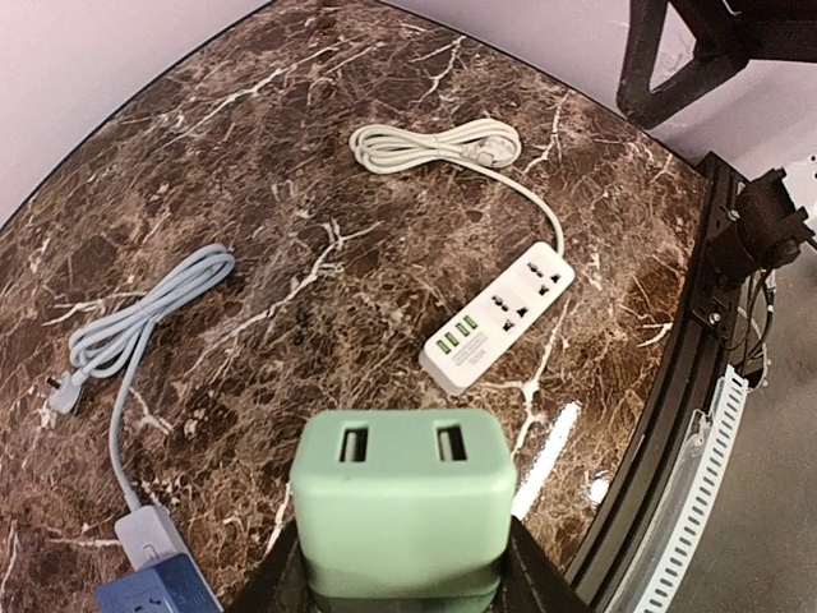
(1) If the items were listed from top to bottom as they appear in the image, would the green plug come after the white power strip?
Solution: yes
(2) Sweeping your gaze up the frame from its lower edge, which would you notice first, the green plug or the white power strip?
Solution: the green plug
